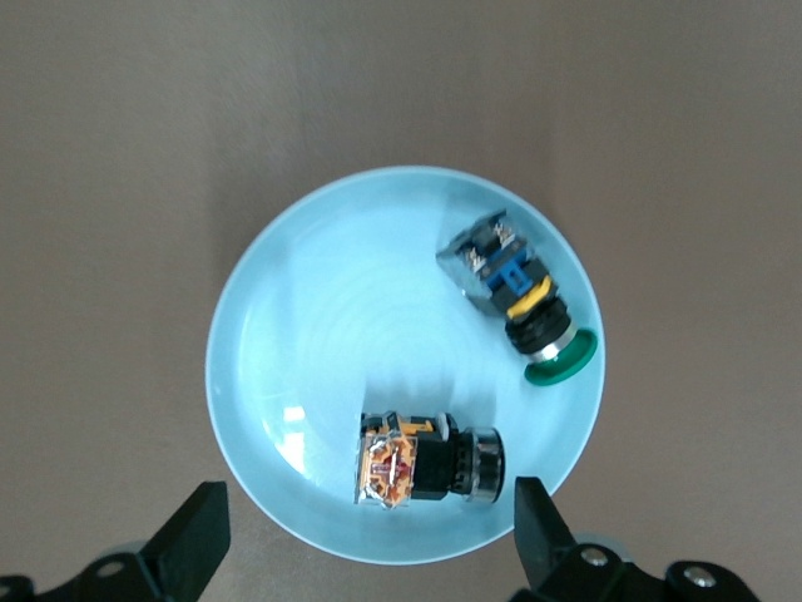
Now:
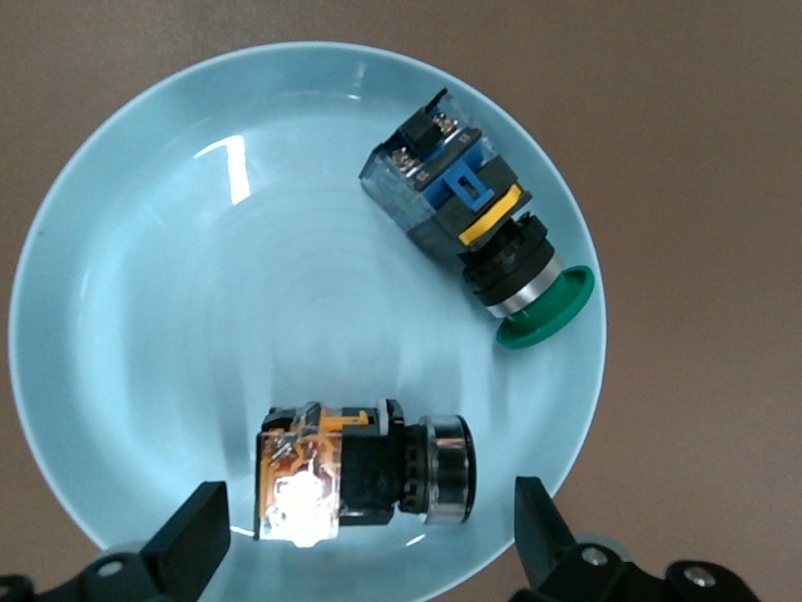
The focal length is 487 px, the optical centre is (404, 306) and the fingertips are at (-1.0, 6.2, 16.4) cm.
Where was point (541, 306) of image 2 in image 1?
[559, 358]
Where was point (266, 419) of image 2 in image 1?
[362, 423]
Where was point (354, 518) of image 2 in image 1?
[421, 494]
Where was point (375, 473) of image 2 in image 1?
[437, 465]
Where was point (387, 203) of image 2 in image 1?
[455, 277]
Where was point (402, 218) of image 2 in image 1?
[465, 289]
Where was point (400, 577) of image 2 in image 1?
[444, 537]
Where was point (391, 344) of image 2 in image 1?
[448, 373]
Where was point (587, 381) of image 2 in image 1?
[587, 412]
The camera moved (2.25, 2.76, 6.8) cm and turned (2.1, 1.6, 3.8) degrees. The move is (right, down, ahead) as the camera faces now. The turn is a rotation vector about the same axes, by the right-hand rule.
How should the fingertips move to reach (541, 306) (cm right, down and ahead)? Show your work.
Match in image 1: (559, 358)
Lens distortion: small
With the camera's turn undone = (559, 358) rotated by (-2.1, -1.6, -3.8) degrees = (548, 366)
Disparity in y = 366 − 306 = 60 px
Pixels from centre = 366 − 306 = 60 px
Depth = (focal length × move down − pixels from centre × move ahead) / disparity = (487 × 2.76 − 60 × 6.8) / 60 = (1344.12 − 408) / 60 = 936.12 / 60 = 15.6 cm
Right of the camera = (x − centre x) × depth / focal length = (541 − 404) × 15.6 / 487 = 4.4 cm
Down from the camera = (y − centre y) × depth / focal length = (306 − 306) × 15.6 / 487 = 0.0 cm
From the fingertips = (right, down, depth) − fingertips = (4.4, 0.0, 15.6) − (-1.0, 6.2, 16.4) = (5.4, -6.2, -0.8) cm
If I closed now, would that point be between the fingertips? no
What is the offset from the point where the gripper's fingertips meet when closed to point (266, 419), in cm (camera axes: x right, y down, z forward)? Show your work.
Match in image 1: (362, 423)
Lens distortion: small
With the camera's turn undone = (362, 423) rotated by (-2.1, -1.6, -3.8) degrees = (356, 445)
Disparity in x = 356 − 266 = 90 px
Pixels from centre = 356 − 404 = -48 px
Depth = (focal length × move right − pixels from centre × move ahead) / disparity = (487 × 2.25 − (-48) × 6.8) / 90 = (1095.75 − (-326.4)) / 90 = 1422.15 / 90 = 15.8 cm
Right of the camera = (x − centre x) × depth / focal length = (266 − 404) × 15.8 / 487 = -4.5 cm
Down from the camera = (y − centre y) × depth / focal length = (419 − 306) × 15.8 / 487 = 3.7 cm
From the fingertips = (right, down, depth) − fingertips = (-4.5, 3.7, 15.8) − (-1.0, 6.2, 16.4) = (-3.5, -2.5, -0.6) cm
If I closed now, would that point be between the fingertips? no
